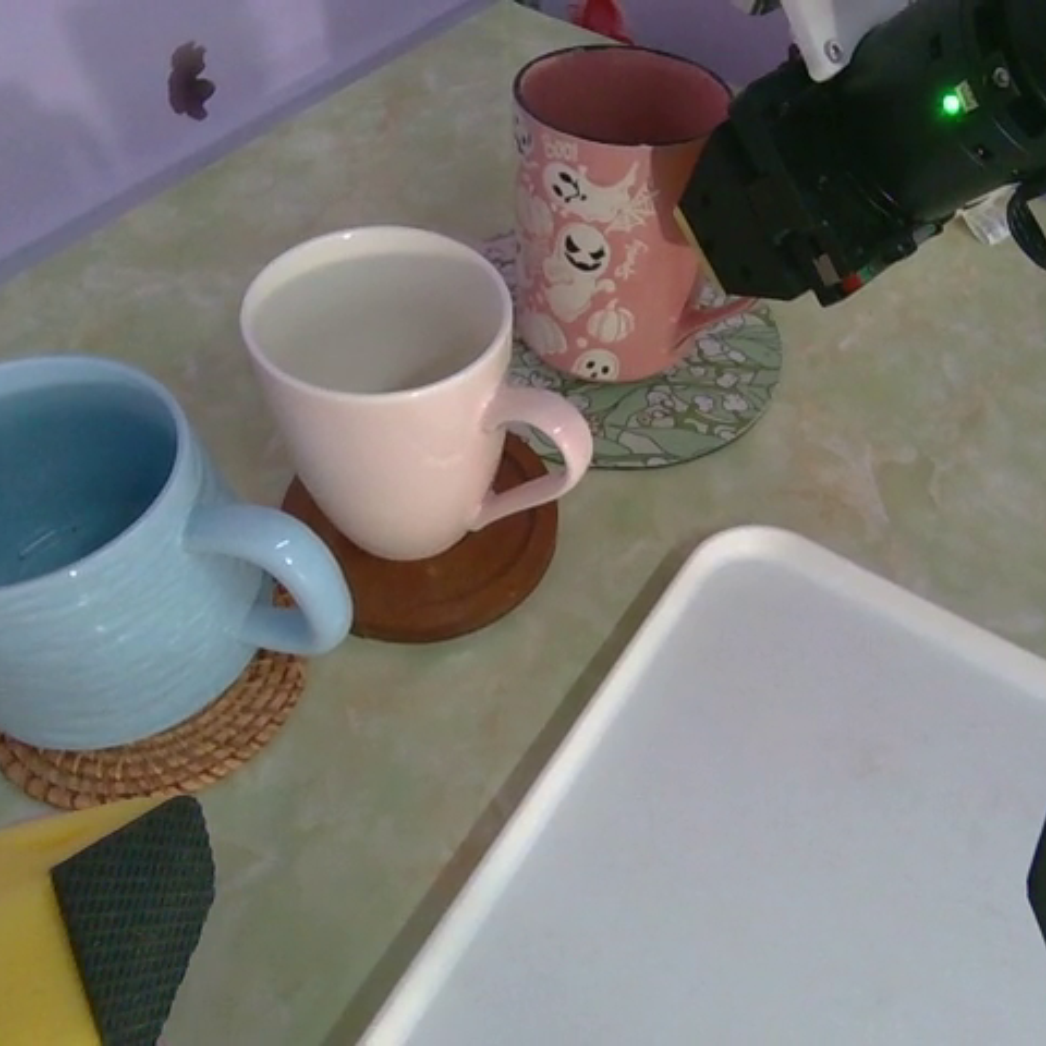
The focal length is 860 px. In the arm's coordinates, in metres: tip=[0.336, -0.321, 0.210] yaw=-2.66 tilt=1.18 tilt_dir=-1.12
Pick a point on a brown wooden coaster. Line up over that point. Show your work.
Brown wooden coaster: pixel (434, 589)
Going straight down, the gripper lands at: (569, 1033)
Gap right in the image ~ -0.057 m
Gap up in the image ~ 0.144 m
Image right, in the arm's axes = (cos(yaw), sin(yaw)) = (cos(-2.66), sin(-2.66)) = (-0.886, -0.463)
Image up, in the arm's axes = (-sin(yaw), cos(yaw)) = (0.463, -0.886)
Move = gap right * image right + gap up * image up = -0.057 * (-0.886, -0.463) + 0.144 * (0.463, -0.886) = (0.117, -0.101) m
New position = tip + move = (0.336, -0.321) + (0.117, -0.101) = (0.453, -0.422) m
Length of the move = sqrt(0.117**2 + (-0.101)**2) = 0.155 m
Lined up to begin with (within 0.02 m)? 0.155 >= 0.02, so no
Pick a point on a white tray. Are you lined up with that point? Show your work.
White tray: pixel (892, 807)
Going straight down, the gripper lands at: (569, 1033)
Gap right in the image ~ 0.108 m
Gap up in the image ~ 0.071 m
Image right, in the arm's axes = (cos(yaw), sin(yaw)) = (cos(-2.66), sin(-2.66)) = (-0.886, -0.463)
Image up, in the arm's axes = (-sin(yaw), cos(yaw)) = (0.463, -0.886)
Move = gap right * image right + gap up * image up = 0.108 * (-0.886, -0.463) + 0.071 * (0.463, -0.886) = (-0.063, -0.113) m
New position = tip + move = (0.336, -0.321) + (-0.063, -0.113) = (0.273, -0.434) m
Length of the move = sqrt((-0.063)**2 + (-0.113)**2) = 0.129 m
Lined up (within 0.02 m)? 0.129 >= 0.02, so no
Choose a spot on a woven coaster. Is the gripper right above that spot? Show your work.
Woven coaster: pixel (153, 755)
Going straight down, the gripper lands at: (569, 1033)
Gap right in the image ~ -0.140 m
Gap up in the image ~ 0.075 m
Image right, in the arm's axes = (cos(yaw), sin(yaw)) = (cos(-2.66), sin(-2.66)) = (-0.886, -0.463)
Image up, in the arm's axes = (-sin(yaw), cos(yaw)) = (0.463, -0.886)
Move = gap right * image right + gap up * image up = -0.140 * (-0.886, -0.463) + 0.075 * (0.463, -0.886) = (0.159, -0.002) m
New position = tip + move = (0.336, -0.321) + (0.159, -0.002) = (0.495, -0.323) m
Length of the move = sqrt(0.159**2 + (-0.002)**2) = 0.159 m
Lined up (within 0.02 m)? 0.159 >= 0.02, so no
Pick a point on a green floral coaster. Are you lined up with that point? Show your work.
Green floral coaster: pixel (704, 402)
Going straight down, the gripper lands at: (569, 1033)
Gap right in the image ~ 0.052 m
Gap up in the image ~ 0.259 m
Image right, in the arm's axes = (cos(yaw), sin(yaw)) = (cos(-2.66), sin(-2.66)) = (-0.886, -0.463)
Image up, in the arm's axes = (-sin(yaw), cos(yaw)) = (0.463, -0.886)
Move = gap right * image right + gap up * image up = 0.052 * (-0.886, -0.463) + 0.259 * (0.463, -0.886) = (0.074, -0.254) m
New position = tip + move = (0.336, -0.321) + (0.074, -0.254) = (0.410, -0.575) m
Length of the move = sqrt(0.074**2 + (-0.254)**2) = 0.265 m
Lined up (within 0.02 m)? 0.265 >= 0.02, so no
